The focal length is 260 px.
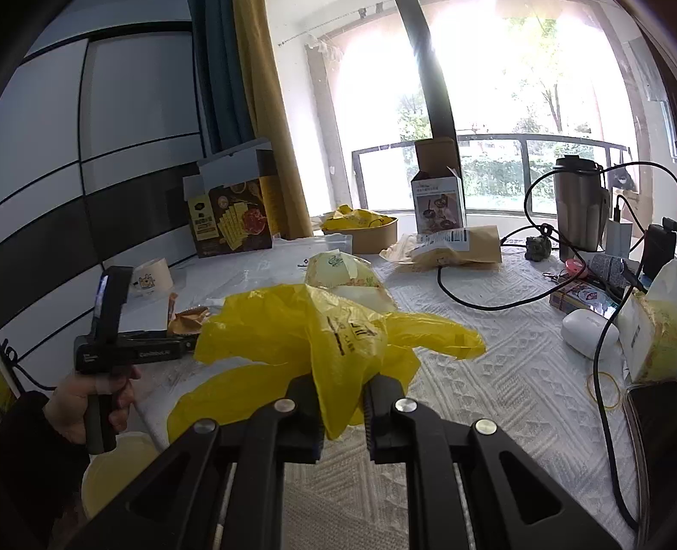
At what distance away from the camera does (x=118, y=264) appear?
68.6 centimetres

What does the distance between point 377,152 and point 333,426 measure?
2.519m

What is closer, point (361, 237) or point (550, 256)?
point (550, 256)

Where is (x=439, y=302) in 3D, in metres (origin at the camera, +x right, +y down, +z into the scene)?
(0.121, 0.032, 0.298)

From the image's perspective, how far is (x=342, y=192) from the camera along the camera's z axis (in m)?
2.437

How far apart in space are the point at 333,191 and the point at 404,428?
2546mm

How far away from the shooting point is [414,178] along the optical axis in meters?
0.467

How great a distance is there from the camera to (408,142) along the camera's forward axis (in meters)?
2.064

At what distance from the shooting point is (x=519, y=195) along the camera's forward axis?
66.72 inches

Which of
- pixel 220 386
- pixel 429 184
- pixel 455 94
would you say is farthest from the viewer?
pixel 455 94

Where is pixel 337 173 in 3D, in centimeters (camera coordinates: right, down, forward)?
(-1.0, -96.8, 237.6)

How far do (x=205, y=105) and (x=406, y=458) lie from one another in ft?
3.938

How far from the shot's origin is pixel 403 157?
2.154 m

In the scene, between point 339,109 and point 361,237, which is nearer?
point 361,237

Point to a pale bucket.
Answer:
(116, 470)

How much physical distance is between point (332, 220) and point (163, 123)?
84.9 cm

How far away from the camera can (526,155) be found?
1.481 meters

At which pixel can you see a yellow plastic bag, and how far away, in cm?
(318,336), 9.8 cm

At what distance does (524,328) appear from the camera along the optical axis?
8.20 inches
